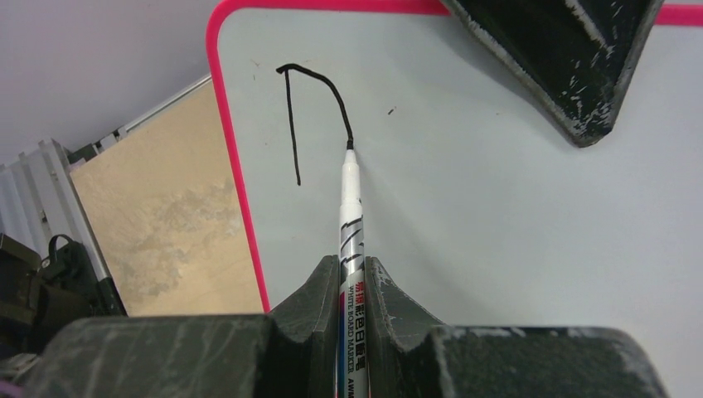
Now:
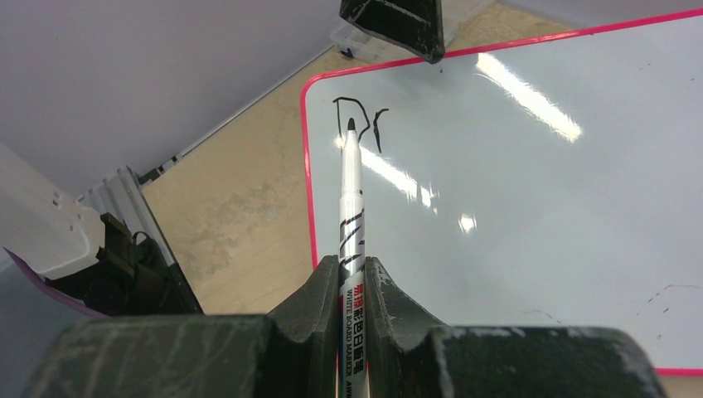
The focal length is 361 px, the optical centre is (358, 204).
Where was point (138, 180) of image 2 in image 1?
[67, 157]
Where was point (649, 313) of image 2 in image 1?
out of view
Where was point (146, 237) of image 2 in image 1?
[68, 242]
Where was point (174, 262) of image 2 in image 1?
[107, 276]
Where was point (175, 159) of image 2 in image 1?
[117, 134]
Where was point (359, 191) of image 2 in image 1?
moved
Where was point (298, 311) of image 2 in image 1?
on the gripper
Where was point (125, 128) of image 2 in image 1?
[46, 90]
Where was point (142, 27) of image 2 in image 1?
out of view
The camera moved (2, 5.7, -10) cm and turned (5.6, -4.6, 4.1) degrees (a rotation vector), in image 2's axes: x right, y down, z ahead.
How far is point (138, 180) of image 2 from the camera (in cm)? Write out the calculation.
In image 1: (67, 157)
Lens distortion: small
Without the rotation = (67, 157) rotated by (-5.6, 4.6, -4.1) degrees = (112, 213)
Parallax in y = 213 − 180 = 33 px
Pixels from centre = 213 − 204 = 9 px
Depth = (focal length × move down − pixels from centre × move ahead) / parallax = (361 × 5.7 − 9 × (-10)) / 33 = (2057.7 − (-90)) / 33 = 2147.7 / 33 = 65.1 cm
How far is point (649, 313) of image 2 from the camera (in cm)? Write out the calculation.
In image 1: out of view, so can't triangulate
Depth ≈ 30.0 cm
